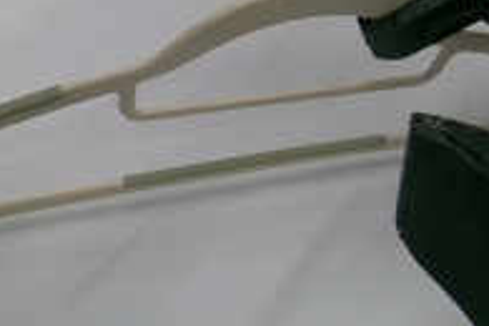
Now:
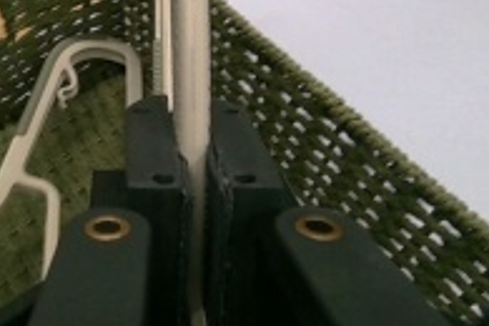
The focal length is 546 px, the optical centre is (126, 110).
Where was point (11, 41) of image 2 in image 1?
out of view
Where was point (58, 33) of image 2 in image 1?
out of view
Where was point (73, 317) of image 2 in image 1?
on the gripper
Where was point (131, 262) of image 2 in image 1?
on the gripper
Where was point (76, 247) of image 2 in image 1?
on the gripper
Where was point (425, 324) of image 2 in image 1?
on the gripper
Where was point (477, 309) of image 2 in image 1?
out of view
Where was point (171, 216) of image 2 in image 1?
on the gripper
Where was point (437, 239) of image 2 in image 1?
out of view
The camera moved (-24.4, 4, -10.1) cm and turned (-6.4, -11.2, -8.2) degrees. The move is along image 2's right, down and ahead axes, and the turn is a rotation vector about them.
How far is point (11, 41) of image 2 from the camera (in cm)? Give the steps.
In image 1: out of view, so can't triangulate
Depth by eye ~ 34.3 cm
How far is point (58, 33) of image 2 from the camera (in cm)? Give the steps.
In image 1: out of view, so can't triangulate
Depth by eye ~ 36.5 cm
